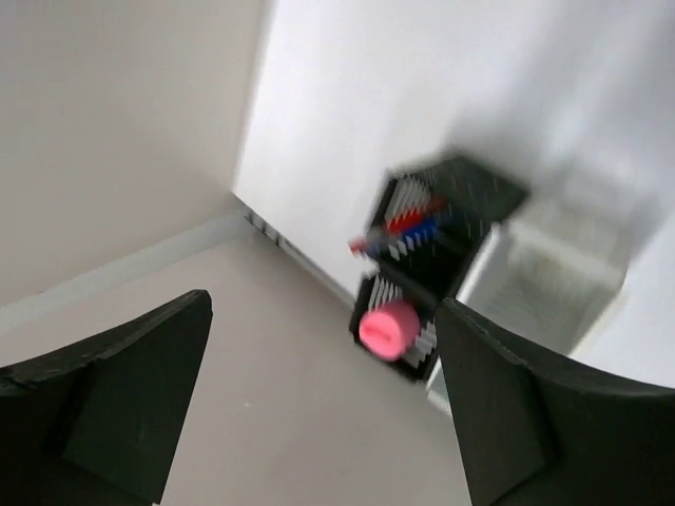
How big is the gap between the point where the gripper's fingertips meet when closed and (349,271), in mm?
359

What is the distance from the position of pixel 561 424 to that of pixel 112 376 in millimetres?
86

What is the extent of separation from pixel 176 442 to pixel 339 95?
0.39 m

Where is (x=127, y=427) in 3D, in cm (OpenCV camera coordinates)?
(-4.7, 3.8, 9.2)

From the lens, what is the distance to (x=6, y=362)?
1.271ft

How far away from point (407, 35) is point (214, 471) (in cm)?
43.2

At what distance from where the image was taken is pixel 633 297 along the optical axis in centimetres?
32.7

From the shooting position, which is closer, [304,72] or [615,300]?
[615,300]

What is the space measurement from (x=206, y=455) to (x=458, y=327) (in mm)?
349

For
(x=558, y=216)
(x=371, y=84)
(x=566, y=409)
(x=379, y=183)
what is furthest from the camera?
(x=379, y=183)

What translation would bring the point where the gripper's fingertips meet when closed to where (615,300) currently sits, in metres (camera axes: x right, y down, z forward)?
(0.170, 0.009, 0.092)

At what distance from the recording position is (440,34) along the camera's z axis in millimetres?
350

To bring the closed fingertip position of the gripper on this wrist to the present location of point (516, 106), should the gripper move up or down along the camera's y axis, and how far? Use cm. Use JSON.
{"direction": "up", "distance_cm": 13.8}

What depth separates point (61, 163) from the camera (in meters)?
0.38

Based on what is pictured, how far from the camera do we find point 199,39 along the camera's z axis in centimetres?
40.8

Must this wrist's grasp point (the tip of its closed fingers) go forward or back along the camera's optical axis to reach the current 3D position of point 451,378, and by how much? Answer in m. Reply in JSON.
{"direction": "back", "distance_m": 0.024}

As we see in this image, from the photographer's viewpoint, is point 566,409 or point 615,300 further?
point 615,300

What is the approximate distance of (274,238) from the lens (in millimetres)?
604

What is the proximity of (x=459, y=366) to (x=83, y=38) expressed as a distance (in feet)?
1.25

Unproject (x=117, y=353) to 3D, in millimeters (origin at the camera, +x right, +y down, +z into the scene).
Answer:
(-47, 21, 88)

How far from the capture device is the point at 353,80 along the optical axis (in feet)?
1.36

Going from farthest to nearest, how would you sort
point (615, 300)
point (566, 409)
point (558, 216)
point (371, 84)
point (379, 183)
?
point (379, 183) > point (371, 84) > point (558, 216) > point (615, 300) > point (566, 409)

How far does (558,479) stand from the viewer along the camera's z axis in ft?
0.23

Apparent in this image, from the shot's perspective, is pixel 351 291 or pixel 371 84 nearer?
pixel 371 84

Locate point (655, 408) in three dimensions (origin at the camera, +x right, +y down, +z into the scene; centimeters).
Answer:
(3.6, 1.7, 4.6)

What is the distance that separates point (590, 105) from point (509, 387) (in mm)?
299

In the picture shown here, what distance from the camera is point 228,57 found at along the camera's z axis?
17.60 inches
